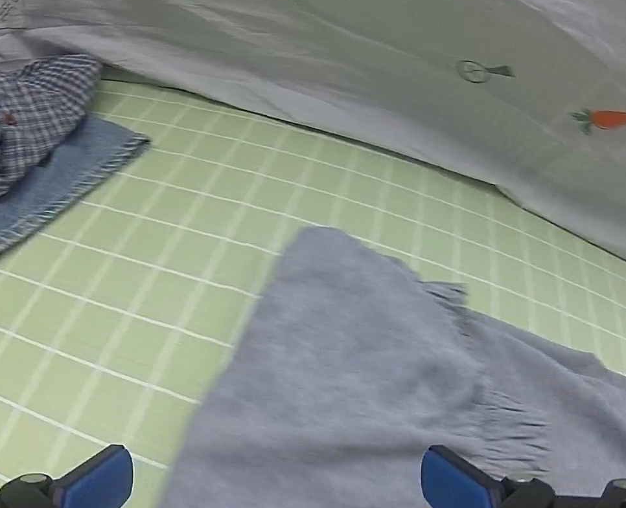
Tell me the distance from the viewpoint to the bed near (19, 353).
around 279 mm
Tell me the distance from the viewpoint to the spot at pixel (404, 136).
around 503 mm
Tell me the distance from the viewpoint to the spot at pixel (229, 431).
around 234 mm
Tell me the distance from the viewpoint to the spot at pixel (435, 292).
around 333 mm
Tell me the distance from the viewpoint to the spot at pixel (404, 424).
around 238 mm
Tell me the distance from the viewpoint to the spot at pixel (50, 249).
around 345 mm
